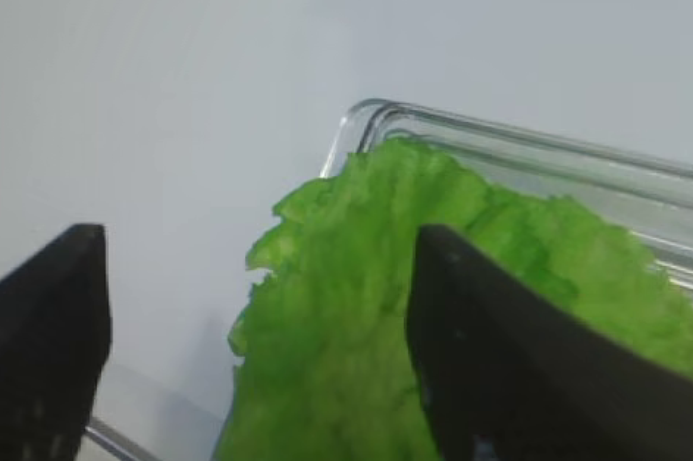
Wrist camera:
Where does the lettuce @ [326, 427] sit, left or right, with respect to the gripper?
The lettuce @ [326, 427]? right.
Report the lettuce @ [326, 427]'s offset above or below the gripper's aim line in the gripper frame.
You'd move 6.8 cm down.
